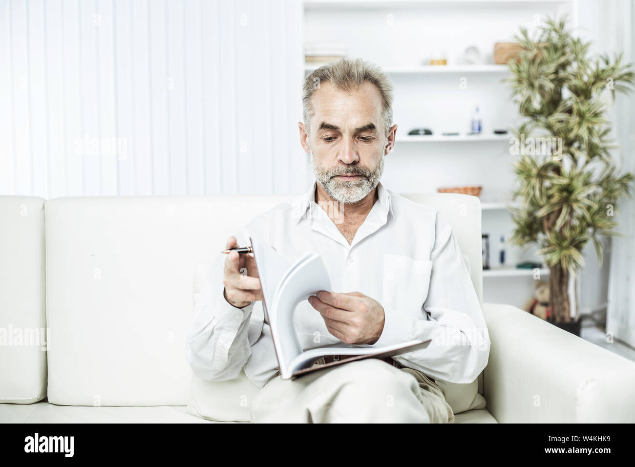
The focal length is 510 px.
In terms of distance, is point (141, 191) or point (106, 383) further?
point (141, 191)

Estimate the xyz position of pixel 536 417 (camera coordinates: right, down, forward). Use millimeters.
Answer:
(434, 364, 1009)

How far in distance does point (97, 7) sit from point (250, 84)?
1017 millimetres

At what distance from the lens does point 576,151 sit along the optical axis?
2.83 metres

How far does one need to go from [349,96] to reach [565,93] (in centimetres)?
266

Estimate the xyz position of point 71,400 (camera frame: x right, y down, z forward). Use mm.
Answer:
(-615, 419, 1274)

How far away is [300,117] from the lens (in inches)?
128

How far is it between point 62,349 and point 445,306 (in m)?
0.95

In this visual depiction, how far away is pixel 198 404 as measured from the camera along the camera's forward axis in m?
1.20

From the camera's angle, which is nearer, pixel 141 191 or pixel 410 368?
pixel 410 368

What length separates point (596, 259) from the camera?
3457mm

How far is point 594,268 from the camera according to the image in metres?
3.47

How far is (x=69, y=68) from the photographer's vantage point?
10.2ft

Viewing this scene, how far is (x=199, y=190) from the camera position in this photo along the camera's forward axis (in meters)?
3.25

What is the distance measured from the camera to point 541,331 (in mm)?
1167

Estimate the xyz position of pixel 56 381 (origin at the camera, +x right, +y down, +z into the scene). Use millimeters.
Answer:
(-654, 371, 1278)

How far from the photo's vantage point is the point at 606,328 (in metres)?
3.20
